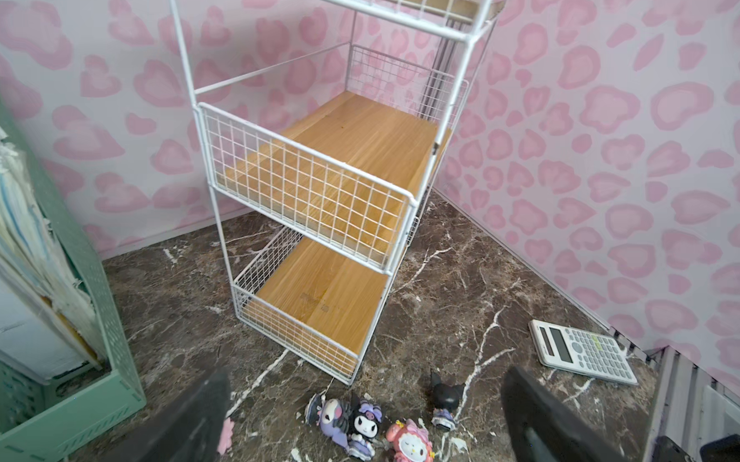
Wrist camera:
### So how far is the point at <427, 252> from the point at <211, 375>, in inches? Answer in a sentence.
The straight-line distance between the point at <427, 252> and the point at <211, 375> is 22.2 inches.

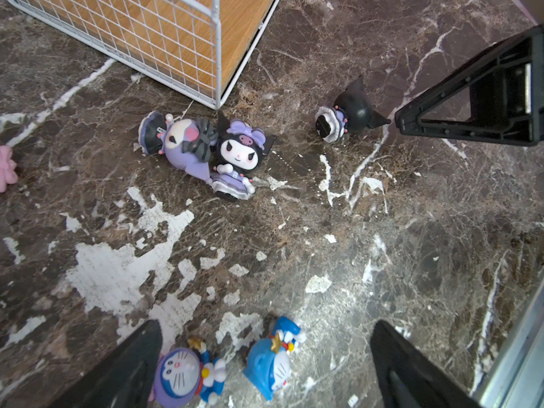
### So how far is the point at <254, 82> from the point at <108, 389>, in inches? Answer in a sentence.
The straight-line distance between the point at <254, 82> and the point at <108, 389> is 9.1 inches.

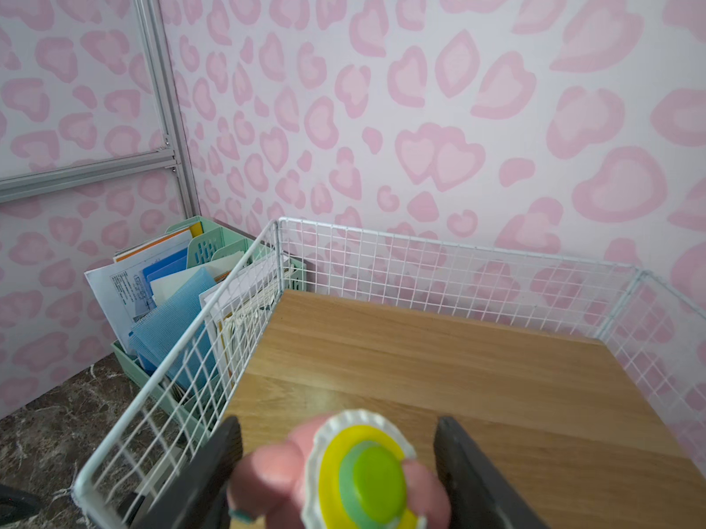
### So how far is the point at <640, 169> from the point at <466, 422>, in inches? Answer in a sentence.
The straight-line distance between the point at <640, 169> and the point at <466, 422> is 11.8 inches.

